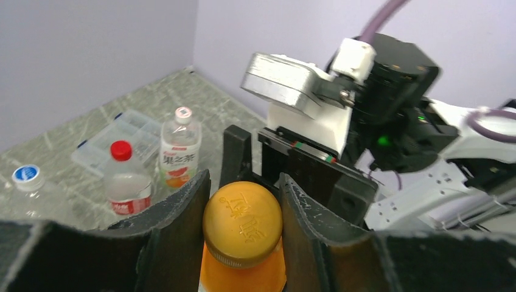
Does the red cap located at (120, 147) measure wider than 6 cm across? True or false?
False.
What's the range from the camera to the red cap located at (120, 147)?
41.3 cm.
how far away is the blue-capped bottle located at (38, 199) from the camera in this shot
38.6 cm.
